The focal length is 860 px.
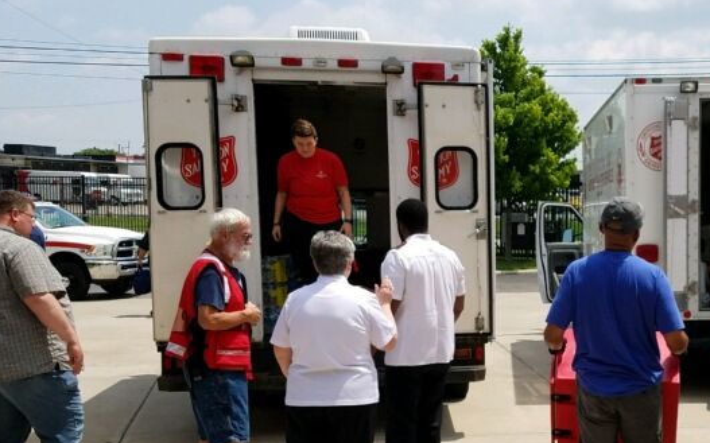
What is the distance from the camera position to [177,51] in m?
6.17

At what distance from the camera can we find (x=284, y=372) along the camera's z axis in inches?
152

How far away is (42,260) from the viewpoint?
15.0ft

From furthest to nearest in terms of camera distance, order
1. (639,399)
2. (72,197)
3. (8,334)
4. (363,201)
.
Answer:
(72,197) → (363,201) → (8,334) → (639,399)

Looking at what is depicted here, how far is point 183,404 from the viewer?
789cm

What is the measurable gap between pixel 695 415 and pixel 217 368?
4.24 meters

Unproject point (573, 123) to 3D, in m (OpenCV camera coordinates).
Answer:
(5.99, -2.70, 23.31)

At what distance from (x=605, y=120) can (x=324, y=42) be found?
4.21m

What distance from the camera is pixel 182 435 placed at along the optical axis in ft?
22.2

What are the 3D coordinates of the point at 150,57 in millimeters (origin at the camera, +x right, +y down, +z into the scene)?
(-1452, -1168, 6202)

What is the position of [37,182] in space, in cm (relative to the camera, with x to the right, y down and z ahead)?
(-956, -117, 2640)

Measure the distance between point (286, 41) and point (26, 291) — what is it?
2.72m

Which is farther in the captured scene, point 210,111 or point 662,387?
point 210,111

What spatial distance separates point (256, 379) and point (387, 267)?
2018 mm

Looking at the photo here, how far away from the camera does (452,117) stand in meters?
6.24

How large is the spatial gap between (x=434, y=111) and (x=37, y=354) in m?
3.17

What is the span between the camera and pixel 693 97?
23.8 feet

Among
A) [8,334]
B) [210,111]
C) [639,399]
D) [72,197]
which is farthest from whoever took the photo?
[72,197]

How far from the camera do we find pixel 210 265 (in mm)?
4644

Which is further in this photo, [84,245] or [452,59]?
[84,245]

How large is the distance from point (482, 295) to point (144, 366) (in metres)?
4.87

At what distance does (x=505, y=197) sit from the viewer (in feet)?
75.5

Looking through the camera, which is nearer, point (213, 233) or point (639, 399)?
point (639, 399)
